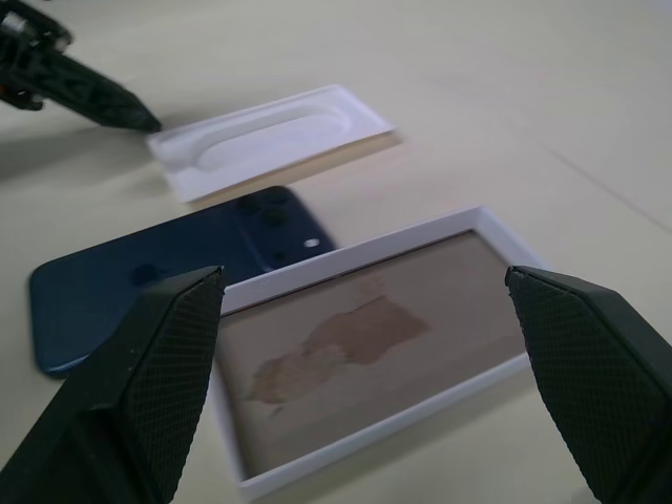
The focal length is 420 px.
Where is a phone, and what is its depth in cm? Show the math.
Position in the image: (257, 233)
Edges: (32, 329), (302, 203)
Span in the image = √((302 - 32)² + (329 - 203)²) = 298 px
Real span ≈ 15.4 cm
Distance from the camera = focal length · real span / span in the image = 420 · 15.4 / 298 = 21.7 cm
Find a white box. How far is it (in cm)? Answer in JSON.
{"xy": [274, 284], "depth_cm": 20.9}
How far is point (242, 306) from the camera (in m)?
0.205
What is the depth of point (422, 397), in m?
0.169
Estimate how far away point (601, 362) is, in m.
0.067
